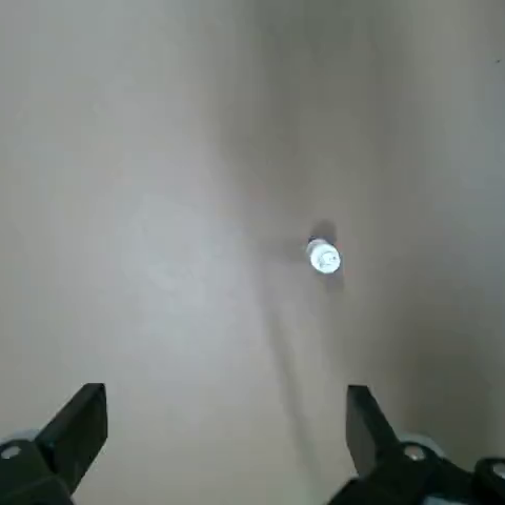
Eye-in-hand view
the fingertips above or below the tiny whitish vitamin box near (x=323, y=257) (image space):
below
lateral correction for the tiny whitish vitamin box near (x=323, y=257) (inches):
right by 3.4
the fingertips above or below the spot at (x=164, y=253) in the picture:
below
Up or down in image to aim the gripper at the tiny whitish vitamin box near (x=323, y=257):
up
